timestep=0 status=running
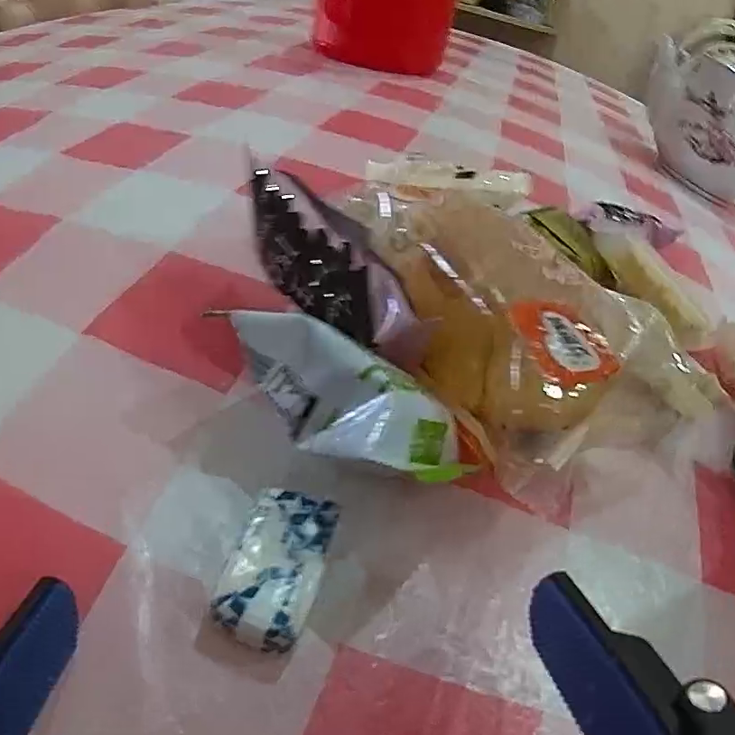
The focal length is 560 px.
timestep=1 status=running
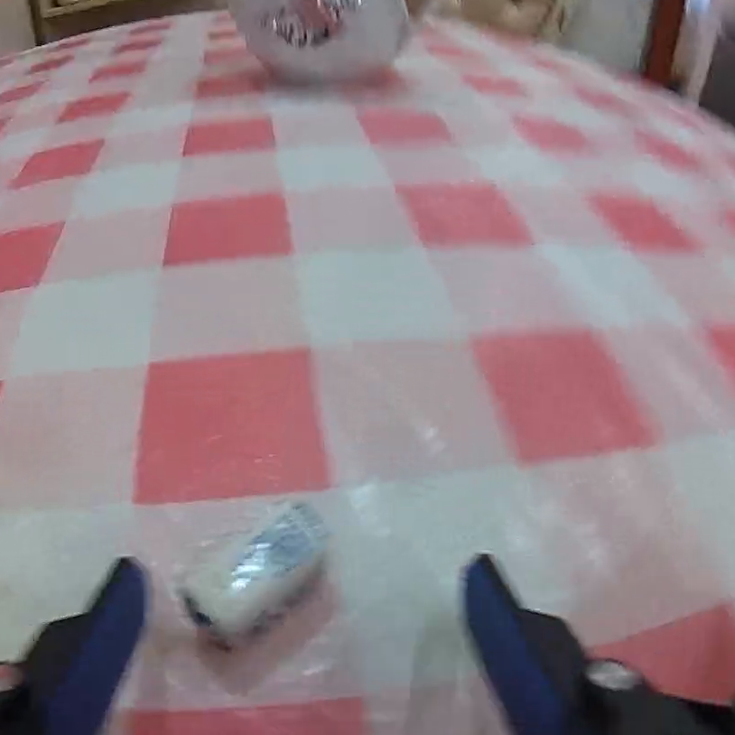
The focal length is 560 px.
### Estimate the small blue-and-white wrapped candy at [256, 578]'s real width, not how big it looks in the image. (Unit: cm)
About 2.0 cm, judging by the image.

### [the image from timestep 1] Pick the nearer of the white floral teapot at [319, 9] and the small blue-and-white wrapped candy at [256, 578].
The small blue-and-white wrapped candy is closer to the camera.

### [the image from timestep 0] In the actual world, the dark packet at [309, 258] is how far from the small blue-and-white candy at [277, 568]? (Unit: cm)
Somewhere around 8.7 cm.

